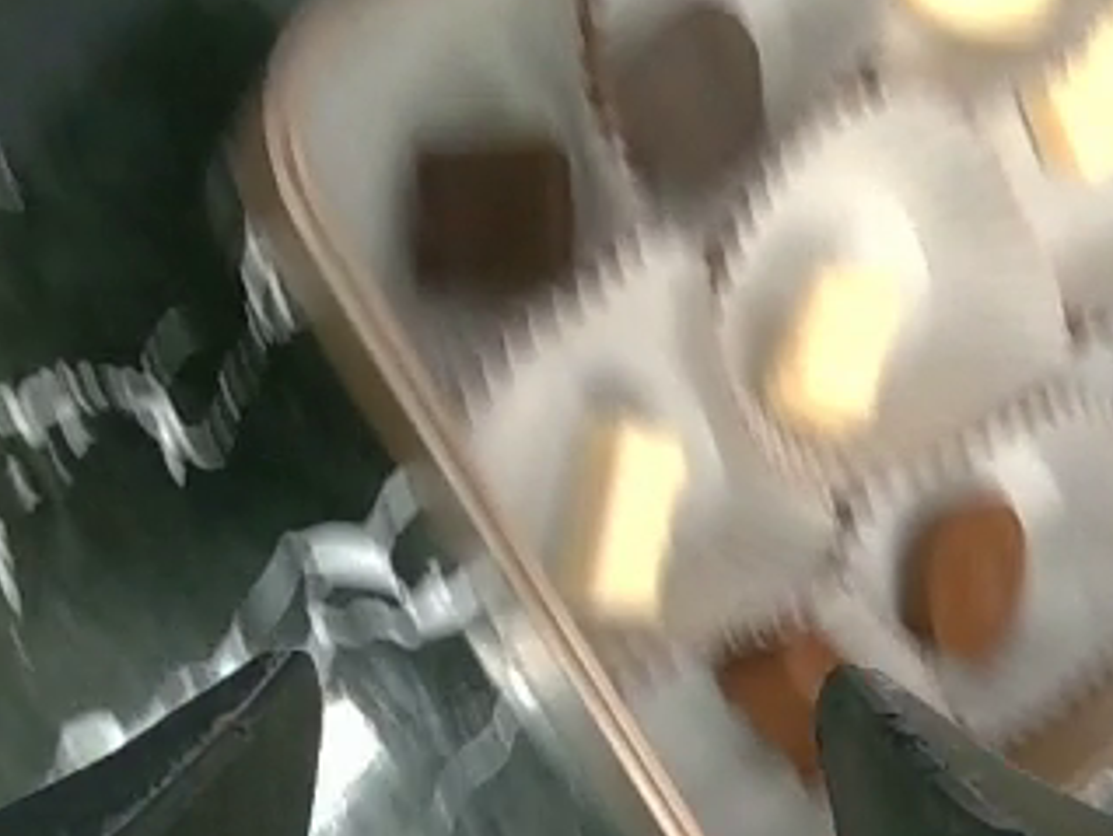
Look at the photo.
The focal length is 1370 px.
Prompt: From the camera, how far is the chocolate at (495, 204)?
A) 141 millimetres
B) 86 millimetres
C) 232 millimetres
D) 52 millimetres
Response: C

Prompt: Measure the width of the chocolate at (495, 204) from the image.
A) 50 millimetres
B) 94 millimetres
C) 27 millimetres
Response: C

